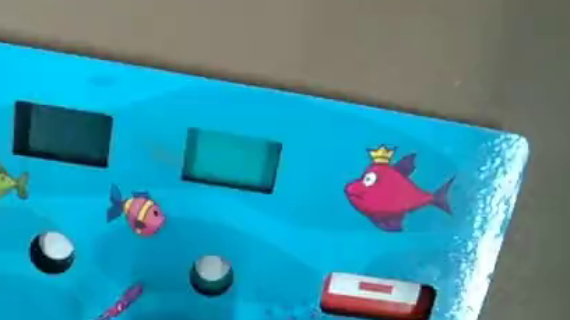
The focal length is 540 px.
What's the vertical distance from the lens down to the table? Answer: 0.151m
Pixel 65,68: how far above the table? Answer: 0.000m
